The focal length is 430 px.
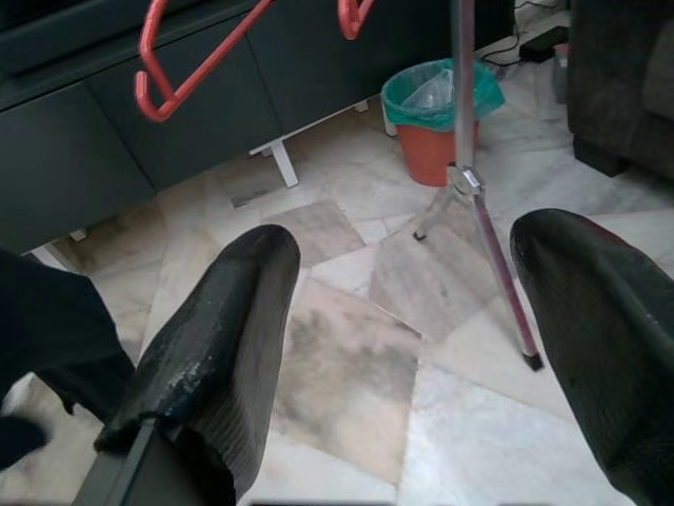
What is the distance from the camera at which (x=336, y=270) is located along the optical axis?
3.399 feet

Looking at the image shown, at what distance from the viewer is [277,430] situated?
0.792 m

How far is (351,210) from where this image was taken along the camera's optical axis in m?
1.176

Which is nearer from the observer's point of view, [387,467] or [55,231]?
[387,467]

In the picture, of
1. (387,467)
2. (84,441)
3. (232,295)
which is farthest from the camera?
(84,441)

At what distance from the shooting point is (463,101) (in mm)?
614

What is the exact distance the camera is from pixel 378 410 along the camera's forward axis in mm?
775

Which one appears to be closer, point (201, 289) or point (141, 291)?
point (201, 289)

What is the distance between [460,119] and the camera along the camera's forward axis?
637mm

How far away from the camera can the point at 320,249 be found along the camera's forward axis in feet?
3.599

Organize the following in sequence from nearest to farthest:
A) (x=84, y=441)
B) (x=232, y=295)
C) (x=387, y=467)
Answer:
(x=232, y=295) < (x=387, y=467) < (x=84, y=441)

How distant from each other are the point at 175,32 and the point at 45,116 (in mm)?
324

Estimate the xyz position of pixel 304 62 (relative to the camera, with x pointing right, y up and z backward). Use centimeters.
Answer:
(-8.4, 44.9, -103.5)

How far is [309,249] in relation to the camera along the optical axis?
1.108 meters

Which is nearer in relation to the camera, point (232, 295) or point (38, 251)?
point (232, 295)

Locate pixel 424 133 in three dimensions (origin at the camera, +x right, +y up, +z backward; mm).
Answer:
(206, 273, -1022)

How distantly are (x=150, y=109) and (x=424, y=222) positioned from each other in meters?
0.769

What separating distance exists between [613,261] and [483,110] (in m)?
0.974

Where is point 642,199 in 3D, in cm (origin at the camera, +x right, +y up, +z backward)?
(69.0, 10.7, -96.2)

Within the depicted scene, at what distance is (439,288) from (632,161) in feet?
1.906

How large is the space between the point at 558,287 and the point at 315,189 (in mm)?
1214

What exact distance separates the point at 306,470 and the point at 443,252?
1.798ft

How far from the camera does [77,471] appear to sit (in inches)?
32.61
